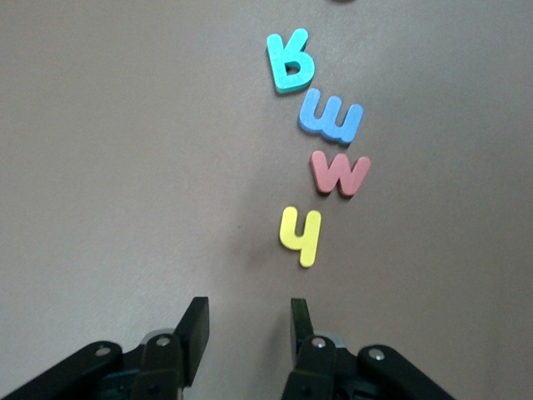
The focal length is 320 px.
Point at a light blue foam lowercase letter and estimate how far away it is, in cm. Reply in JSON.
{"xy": [289, 57], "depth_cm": 19.5}
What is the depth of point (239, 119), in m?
0.20
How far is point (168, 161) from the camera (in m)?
0.20
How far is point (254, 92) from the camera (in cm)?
20.2
